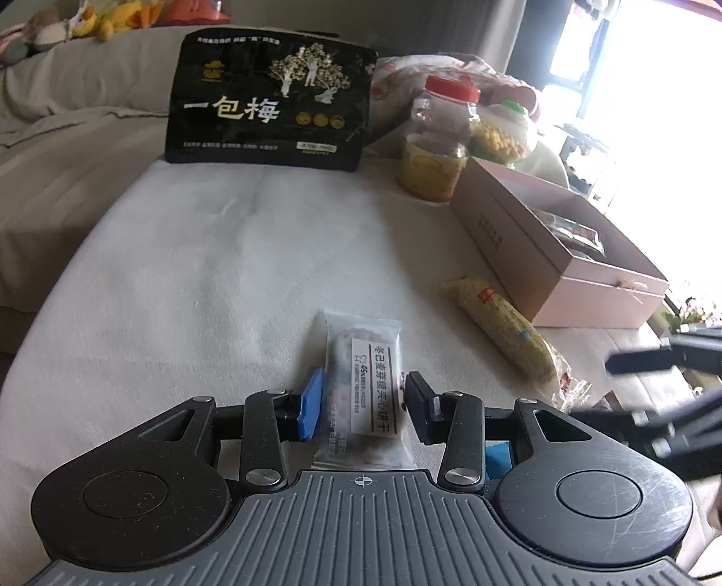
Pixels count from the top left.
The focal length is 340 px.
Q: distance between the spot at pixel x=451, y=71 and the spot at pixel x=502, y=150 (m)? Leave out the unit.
0.187
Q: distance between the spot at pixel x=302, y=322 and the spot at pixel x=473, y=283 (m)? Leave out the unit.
0.128
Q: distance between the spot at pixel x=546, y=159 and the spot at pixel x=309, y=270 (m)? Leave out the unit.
0.454
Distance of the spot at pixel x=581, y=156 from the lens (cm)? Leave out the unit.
201.9
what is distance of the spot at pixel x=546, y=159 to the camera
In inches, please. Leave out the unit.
18.1
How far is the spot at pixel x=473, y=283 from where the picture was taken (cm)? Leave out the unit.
24.2
